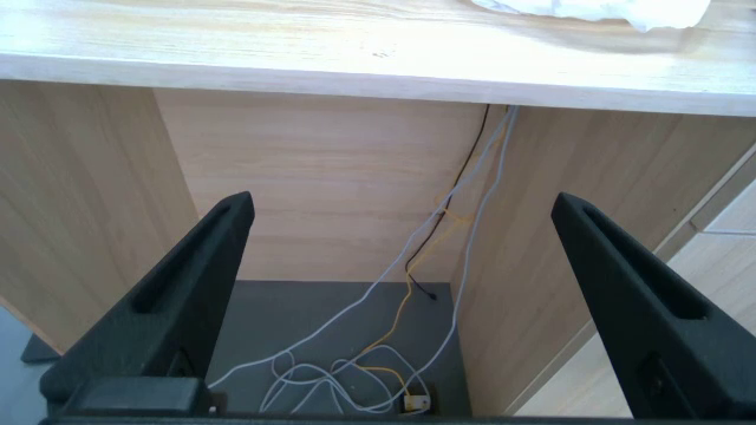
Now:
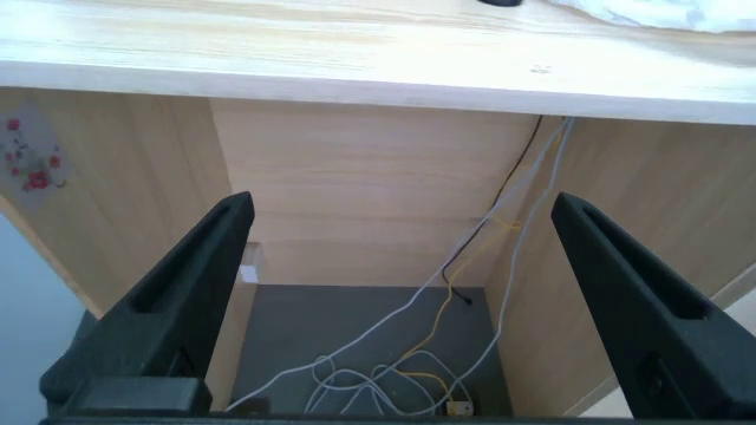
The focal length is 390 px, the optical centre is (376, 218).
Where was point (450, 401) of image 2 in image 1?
[407, 395]
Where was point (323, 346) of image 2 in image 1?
[283, 340]
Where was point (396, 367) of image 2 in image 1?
[355, 362]
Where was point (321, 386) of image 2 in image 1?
[280, 380]
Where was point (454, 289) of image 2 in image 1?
[418, 285]
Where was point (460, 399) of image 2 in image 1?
[418, 393]
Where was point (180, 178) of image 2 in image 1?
[116, 170]
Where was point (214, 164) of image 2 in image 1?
[161, 158]
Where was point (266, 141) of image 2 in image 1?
[215, 135]
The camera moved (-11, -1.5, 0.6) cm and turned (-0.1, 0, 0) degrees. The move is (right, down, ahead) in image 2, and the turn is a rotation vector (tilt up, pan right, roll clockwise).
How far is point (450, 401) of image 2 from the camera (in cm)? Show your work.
In image 1: (407, 395)
Lens distortion: small
With the camera's turn undone = (407, 395) rotated by (0.1, 0, 0) degrees = (407, 394)
Shift in x = 407 - 450 = -43 px
Pixels from centre = 407 - 376 = 31 px
Depth = (focal length * move right - pixels from centre * move ahead) / shift = (390 * (-11) - 31 * 0.6) / (-43) = (-4290 - 18.6) / (-43) = -4308.6 / (-43) = 100.2 cm
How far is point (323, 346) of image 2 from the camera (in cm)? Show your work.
In image 1: (283, 340)
Lens distortion: small
With the camera's turn undone = (283, 340) rotated by (0.1, 0, 0) degrees = (283, 339)
Shift in x = 283 - 323 = -40 px
Pixels from centre = 283 - 376 = -93 px
Depth = (focal length * move right - pixels from centre * move ahead) / shift = (390 * (-11) - (-93) * 0.6) / (-40) = (-4290 - (-55.8)) / (-40) = -4234.2 / (-40) = 105.9 cm
